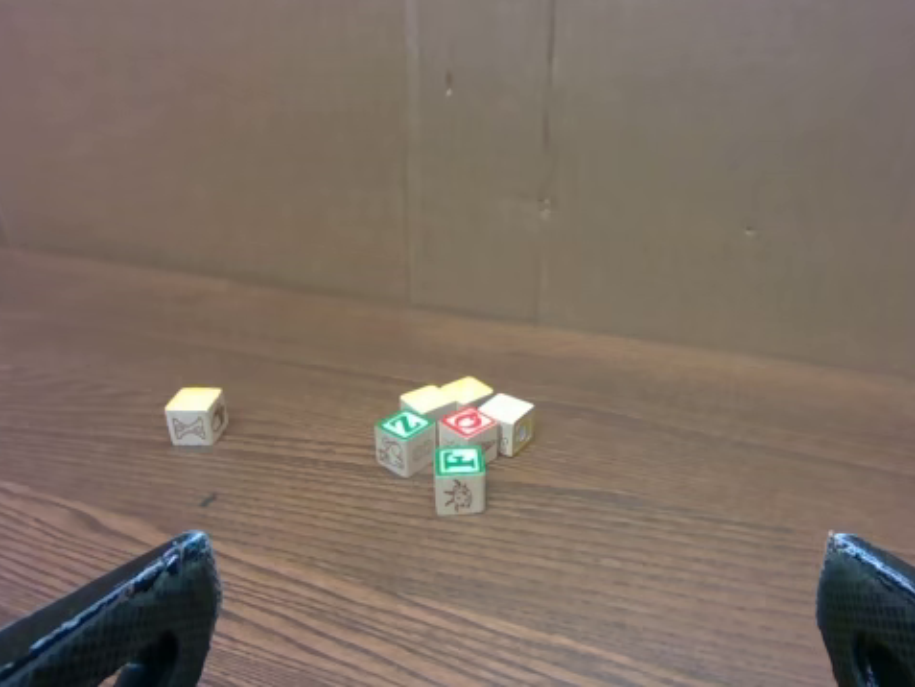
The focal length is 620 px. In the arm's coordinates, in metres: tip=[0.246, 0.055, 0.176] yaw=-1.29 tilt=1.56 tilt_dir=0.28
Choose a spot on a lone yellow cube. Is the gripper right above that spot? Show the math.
Lone yellow cube: at (194, 413)
Going straight down, the gripper lands: below the picture
Error right in the picture ≈ -0.219 m
Error up in the picture ≈ 0.294 m
Picture right, in the arm's axes = (cos(yaw), sin(yaw)) = (cos(-1.29), sin(-1.29)) = (0.277, -0.961)
Picture up, in the arm's axes = (-sin(yaw), cos(yaw)) = (0.961, 0.277)
Move = error right · picture right + error up · picture up = -0.219 · (0.277, -0.961) + 0.294 · (0.961, 0.277) = (0.222, 0.292) m
Target = tip + move = (0.246, 0.055) + (0.222, 0.292) = (0.468, 0.347) m
Distance to move = √(0.222² + 0.292²) = 0.367 m
Lined up (within 0.02 m)? 0.367 ≥ 0.02, so no
